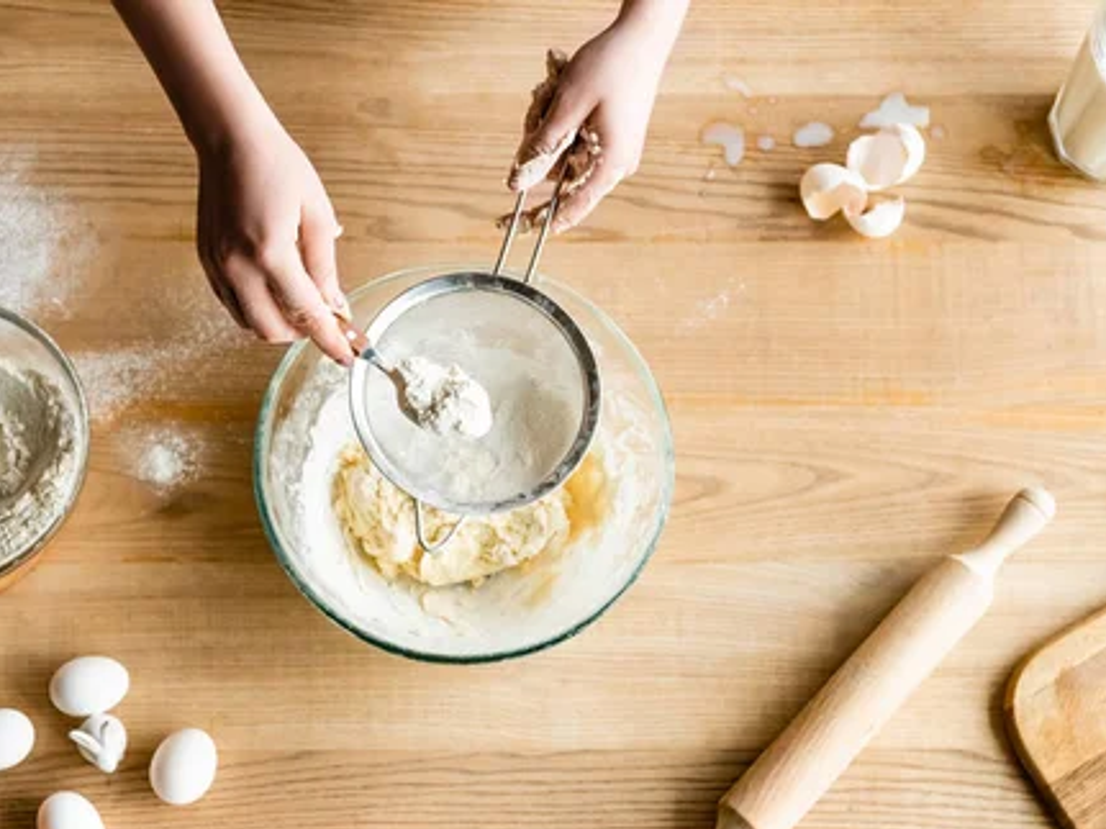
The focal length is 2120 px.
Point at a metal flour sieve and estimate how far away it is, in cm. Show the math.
Pixel: (509, 373)
Endpoints: (434, 550), (558, 180)
Size in the image = √((558 - 434)² + (550 - 180)²) = 390 px
Actual size ≈ 25.0 cm
Depth = focal length × actual size / size in the image = 2120 × 25.0 / 390 = 135.9 cm
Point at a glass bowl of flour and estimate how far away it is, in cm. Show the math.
Pixel: (486, 555)
Endpoints: (260, 509), (665, 514)
Size in the image = √((665 - 260)² + (514 - 509)²) = 405 px
Actual size ≈ 27.0 cm
Depth = focal length × actual size / size in the image = 2120 × 27.0 / 405 = 141.3 cm
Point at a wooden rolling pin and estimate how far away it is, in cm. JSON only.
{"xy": [853, 709], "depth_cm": 139.1}
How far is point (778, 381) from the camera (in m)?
1.46
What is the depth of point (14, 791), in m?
1.42
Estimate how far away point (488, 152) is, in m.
1.49
